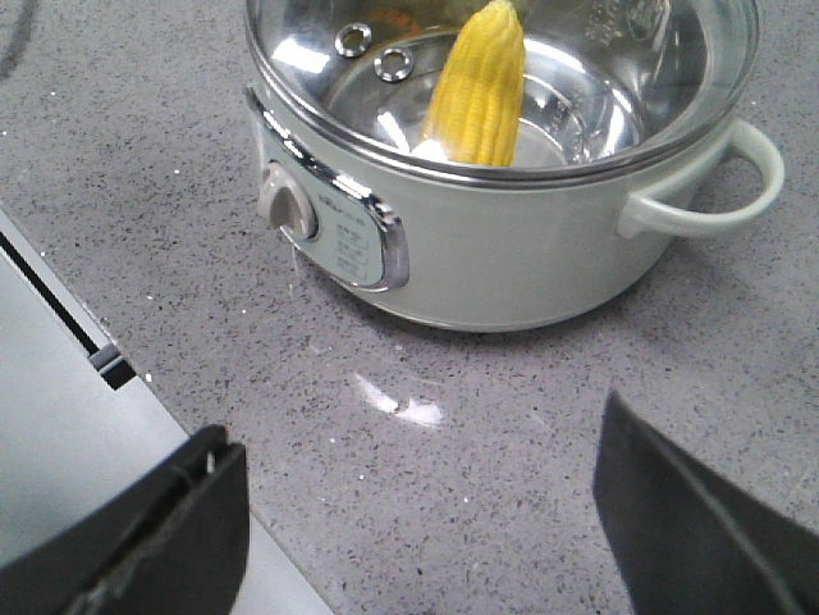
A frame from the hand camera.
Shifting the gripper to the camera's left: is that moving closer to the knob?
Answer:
yes
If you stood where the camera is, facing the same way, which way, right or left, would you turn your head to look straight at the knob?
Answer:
left
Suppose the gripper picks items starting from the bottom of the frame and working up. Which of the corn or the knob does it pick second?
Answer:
the corn
